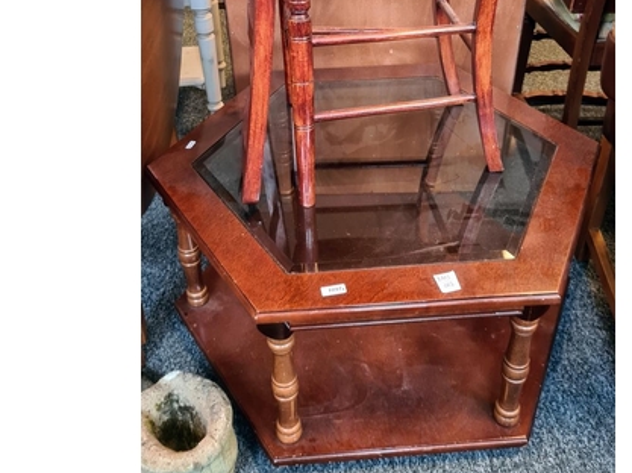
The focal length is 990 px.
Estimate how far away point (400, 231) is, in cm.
172.5
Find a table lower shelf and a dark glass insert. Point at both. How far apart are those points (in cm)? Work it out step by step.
Table lower shelf: pixel (373, 382), depth ≈ 186.0 cm
Dark glass insert: pixel (387, 184), depth ≈ 183.9 cm
Offset in the image plane ≈ 37.6 cm
Depth offset = 186.0 - 183.9 = 2.1 cm
Total distance = √(offset in the image plane² + depth offset²) = √(37.6² + 2.1²) = 37.7 cm
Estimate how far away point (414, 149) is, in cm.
193.7
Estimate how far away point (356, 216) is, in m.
1.75
